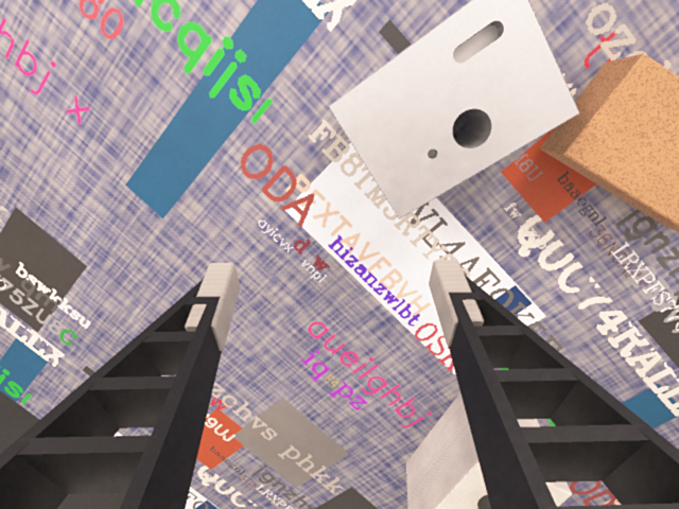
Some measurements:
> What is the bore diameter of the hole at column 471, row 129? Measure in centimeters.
1.6 cm
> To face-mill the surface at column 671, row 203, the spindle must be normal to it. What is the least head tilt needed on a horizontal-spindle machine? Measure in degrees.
90 degrees
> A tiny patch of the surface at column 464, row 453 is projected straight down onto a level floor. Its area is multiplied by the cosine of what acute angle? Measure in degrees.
90 degrees
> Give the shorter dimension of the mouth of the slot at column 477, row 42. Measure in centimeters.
0.6 cm
